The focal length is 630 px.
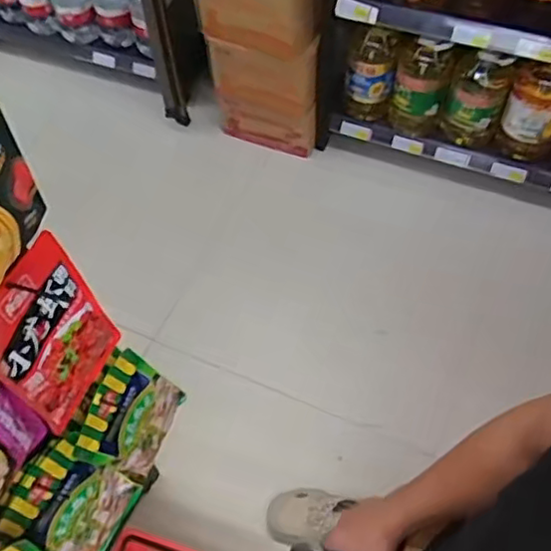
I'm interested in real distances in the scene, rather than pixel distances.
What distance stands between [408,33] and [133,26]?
961mm

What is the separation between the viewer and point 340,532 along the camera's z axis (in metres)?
0.746

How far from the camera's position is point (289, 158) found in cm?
225.5

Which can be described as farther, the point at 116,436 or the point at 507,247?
the point at 507,247

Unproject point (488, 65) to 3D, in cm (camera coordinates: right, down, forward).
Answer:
(52.9, -52.6, 161.4)

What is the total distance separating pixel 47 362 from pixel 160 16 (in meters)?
1.361

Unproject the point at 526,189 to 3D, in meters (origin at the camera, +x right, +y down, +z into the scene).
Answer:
(0.681, -0.235, 1.771)

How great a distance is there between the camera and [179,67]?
2.007 meters

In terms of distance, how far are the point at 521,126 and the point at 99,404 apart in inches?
51.34

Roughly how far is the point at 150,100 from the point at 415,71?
90.4 cm

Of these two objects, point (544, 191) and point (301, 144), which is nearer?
point (544, 191)

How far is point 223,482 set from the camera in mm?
1522

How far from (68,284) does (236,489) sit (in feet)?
2.886

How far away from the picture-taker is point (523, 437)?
0.535m

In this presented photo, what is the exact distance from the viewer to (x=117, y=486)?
3.464 feet

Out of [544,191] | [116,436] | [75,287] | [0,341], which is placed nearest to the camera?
[0,341]

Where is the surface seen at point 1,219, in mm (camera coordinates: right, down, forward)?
(-285, -58, 637)

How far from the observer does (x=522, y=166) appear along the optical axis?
1.747 m

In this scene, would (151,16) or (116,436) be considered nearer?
(116,436)

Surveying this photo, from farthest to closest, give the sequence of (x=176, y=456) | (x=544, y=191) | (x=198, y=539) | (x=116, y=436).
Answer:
1. (x=544, y=191)
2. (x=176, y=456)
3. (x=198, y=539)
4. (x=116, y=436)

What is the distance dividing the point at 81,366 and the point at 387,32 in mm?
1235

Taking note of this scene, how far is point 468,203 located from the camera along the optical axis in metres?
1.889

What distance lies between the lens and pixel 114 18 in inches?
82.59
